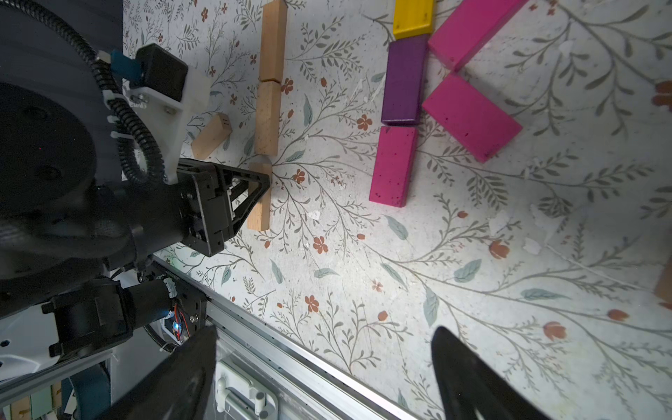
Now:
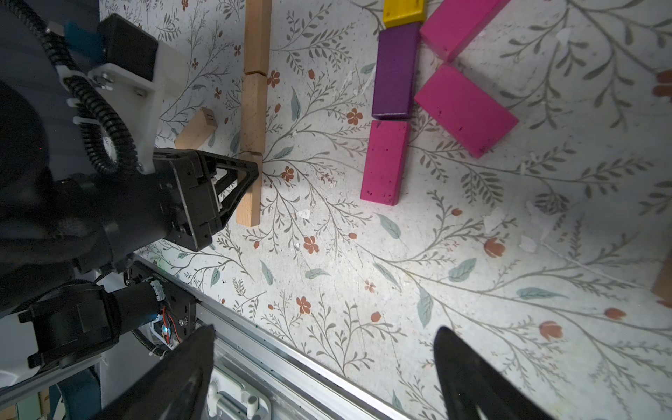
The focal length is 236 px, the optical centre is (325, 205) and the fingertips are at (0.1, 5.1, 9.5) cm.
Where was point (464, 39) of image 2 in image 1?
[470, 50]
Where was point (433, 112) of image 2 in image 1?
[440, 119]
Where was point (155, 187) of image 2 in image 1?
[176, 196]
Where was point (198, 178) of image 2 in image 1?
[215, 189]
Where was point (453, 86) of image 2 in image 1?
[460, 95]
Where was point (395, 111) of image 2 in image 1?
[403, 117]
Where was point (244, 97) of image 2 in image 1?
[258, 103]
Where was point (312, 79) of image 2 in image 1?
[324, 87]
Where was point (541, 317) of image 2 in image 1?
[545, 317]
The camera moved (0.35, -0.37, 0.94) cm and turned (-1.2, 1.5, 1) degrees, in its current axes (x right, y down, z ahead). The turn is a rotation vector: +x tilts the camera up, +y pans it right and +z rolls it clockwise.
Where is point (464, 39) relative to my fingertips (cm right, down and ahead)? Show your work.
Same point in image 1: (470, 50)
Lens distortion: small
Without the rotation = (470, 50) rotated by (1.2, -1.5, -1) degrees = (461, 43)
Shift in y = 43 - 39 = 4 px, too small to triangulate
Depth by eye: about 15.6 cm
Right of the camera: about 9.2 cm
Down from the camera: about -10.3 cm
Offset = (right, down, depth) - fingertips = (9.2, -10.3, 15.6) - (0.1, 5.1, 9.5) = (9.1, -15.4, 6.1) cm
Between the fingers? no
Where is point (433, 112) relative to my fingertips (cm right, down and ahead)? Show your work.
Same point in image 1: (440, 119)
Lens distortion: small
Without the rotation = (440, 119) rotated by (1.2, -1.5, -1) degrees = (432, 113)
Shift in x = 432 - 433 = -1 px, too small to triangulate
Depth by eye: about 16.6 cm
Right of the camera: about 7.6 cm
Down from the camera: about -6.1 cm
Offset = (right, down, depth) - fingertips = (7.6, -6.1, 16.6) - (0.1, 5.1, 9.5) = (7.5, -11.2, 7.1) cm
Between the fingers? no
